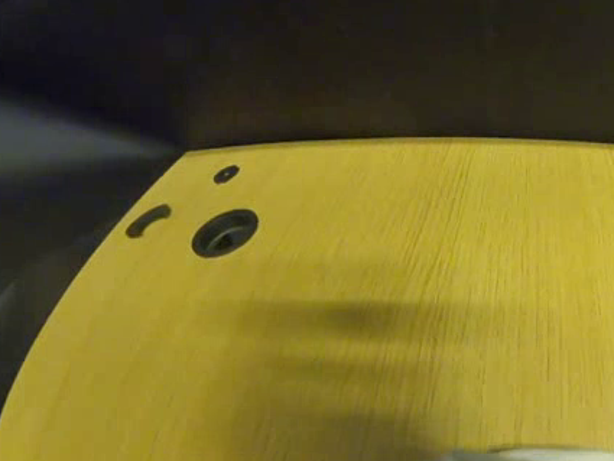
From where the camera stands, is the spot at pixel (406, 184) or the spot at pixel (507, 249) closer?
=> the spot at pixel (507, 249)
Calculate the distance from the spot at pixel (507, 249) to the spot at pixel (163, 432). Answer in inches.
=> 9.6 in
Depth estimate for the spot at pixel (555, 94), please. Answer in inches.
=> 11.7 in
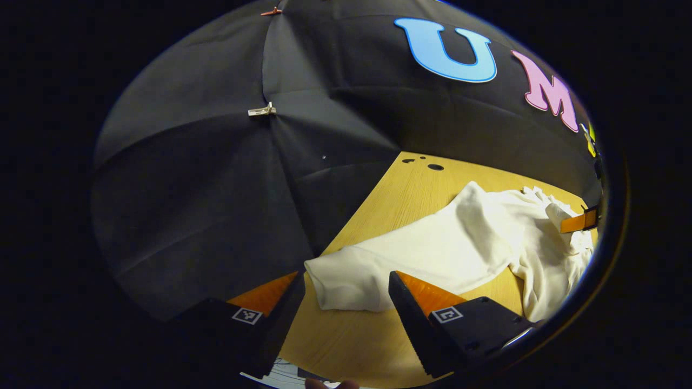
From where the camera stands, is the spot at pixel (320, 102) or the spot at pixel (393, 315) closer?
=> the spot at pixel (393, 315)
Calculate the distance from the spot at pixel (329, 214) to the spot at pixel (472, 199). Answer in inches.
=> 22.0 in
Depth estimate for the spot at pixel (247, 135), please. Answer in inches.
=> 17.4 in
